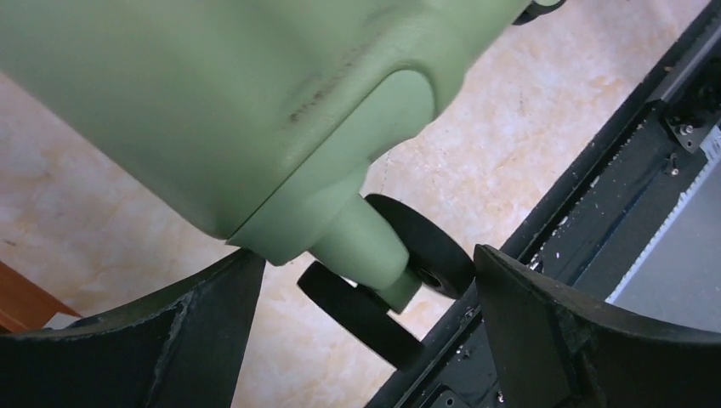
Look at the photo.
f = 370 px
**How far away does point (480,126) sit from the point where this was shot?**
Its depth is about 37.9 centimeters.

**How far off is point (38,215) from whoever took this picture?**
It's roughly 27.0 centimeters from the lens.

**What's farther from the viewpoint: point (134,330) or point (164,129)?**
Point (164,129) is further.

